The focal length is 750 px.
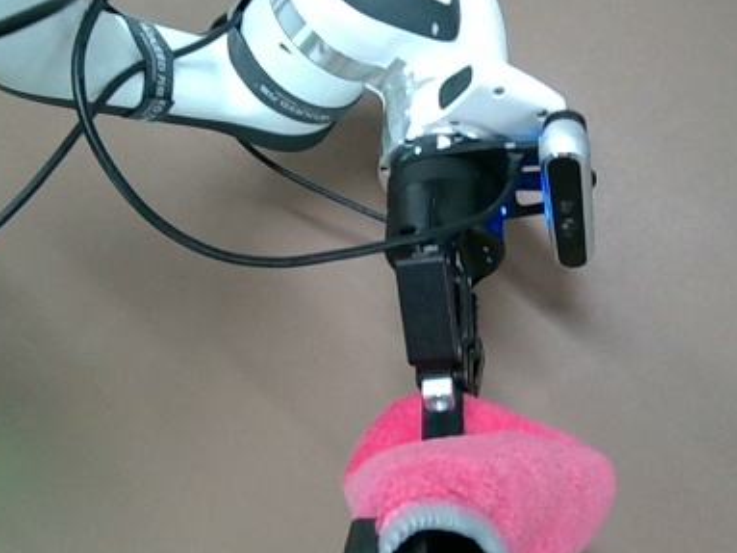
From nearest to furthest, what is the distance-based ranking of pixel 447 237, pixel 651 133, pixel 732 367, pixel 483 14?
1. pixel 447 237
2. pixel 483 14
3. pixel 732 367
4. pixel 651 133

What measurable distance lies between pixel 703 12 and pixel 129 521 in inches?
25.89

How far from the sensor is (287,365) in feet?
2.13

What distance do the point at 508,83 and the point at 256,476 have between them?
399 millimetres

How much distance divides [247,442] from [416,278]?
0.31 meters

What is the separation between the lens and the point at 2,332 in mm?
722

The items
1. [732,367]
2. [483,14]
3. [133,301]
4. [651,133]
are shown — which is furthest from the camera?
[133,301]

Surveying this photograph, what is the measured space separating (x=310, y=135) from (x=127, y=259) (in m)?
0.27

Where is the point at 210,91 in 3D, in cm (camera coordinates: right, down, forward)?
(-9.4, -11.1, 46.3)

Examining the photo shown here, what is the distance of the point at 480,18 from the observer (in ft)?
1.45

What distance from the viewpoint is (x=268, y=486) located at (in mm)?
637

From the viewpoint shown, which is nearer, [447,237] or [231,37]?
[447,237]

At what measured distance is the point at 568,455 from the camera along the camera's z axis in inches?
12.94

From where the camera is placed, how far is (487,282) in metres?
0.62

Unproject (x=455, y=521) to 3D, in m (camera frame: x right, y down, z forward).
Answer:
(0.027, 0.077, 0.231)

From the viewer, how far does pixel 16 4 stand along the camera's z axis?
0.35 meters

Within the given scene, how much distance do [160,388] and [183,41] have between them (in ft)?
1.09

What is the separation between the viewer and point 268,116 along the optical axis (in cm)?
47.8

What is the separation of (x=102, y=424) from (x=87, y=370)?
5.1cm

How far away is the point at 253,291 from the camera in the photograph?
0.67 metres

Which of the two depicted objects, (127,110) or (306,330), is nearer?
(127,110)

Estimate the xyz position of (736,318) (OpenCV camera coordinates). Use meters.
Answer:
(0.292, 0.034, 0.564)
